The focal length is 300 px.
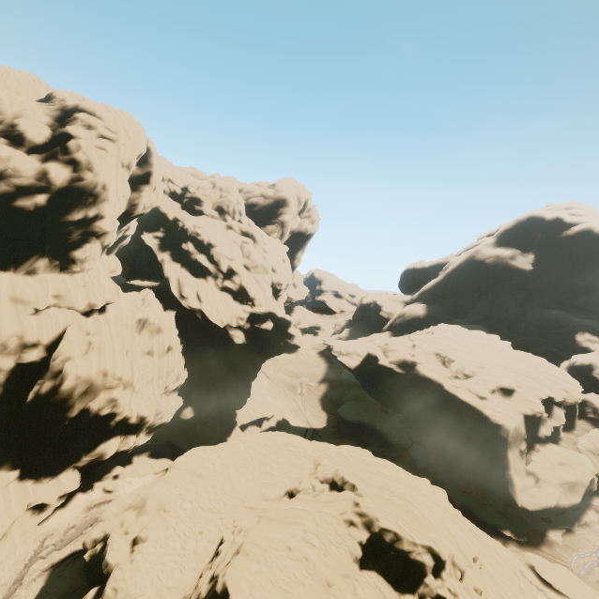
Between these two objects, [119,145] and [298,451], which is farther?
[119,145]

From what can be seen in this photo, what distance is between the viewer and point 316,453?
25912 mm

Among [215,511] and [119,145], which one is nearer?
[215,511]

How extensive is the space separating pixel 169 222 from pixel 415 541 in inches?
2147

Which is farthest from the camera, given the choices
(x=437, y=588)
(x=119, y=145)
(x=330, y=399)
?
(x=330, y=399)

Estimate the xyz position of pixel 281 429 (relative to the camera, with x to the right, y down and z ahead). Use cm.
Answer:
(-344, 2427, 5613)

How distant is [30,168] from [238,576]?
108ft

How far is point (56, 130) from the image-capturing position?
27688 millimetres

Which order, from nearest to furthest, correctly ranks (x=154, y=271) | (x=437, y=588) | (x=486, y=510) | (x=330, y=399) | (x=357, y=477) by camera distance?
(x=437, y=588) < (x=357, y=477) < (x=486, y=510) < (x=154, y=271) < (x=330, y=399)

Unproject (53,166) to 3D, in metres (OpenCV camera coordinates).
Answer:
(-21.27, -11.51, 26.00)

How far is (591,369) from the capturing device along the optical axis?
1856 inches

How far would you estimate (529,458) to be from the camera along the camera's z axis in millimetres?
35550

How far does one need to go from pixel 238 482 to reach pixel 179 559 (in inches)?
266

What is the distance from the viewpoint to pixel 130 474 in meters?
34.2

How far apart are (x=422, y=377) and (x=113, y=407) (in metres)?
39.7

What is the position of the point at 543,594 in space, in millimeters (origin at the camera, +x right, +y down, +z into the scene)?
(20656, 25036, 25503)

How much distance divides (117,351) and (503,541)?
1696 inches

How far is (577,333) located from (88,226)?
7797cm

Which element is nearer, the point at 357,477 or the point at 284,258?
the point at 357,477

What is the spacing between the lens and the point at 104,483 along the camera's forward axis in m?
31.3

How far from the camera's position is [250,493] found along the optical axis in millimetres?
22082

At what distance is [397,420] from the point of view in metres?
53.8

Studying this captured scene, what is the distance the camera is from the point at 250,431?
51.2 metres
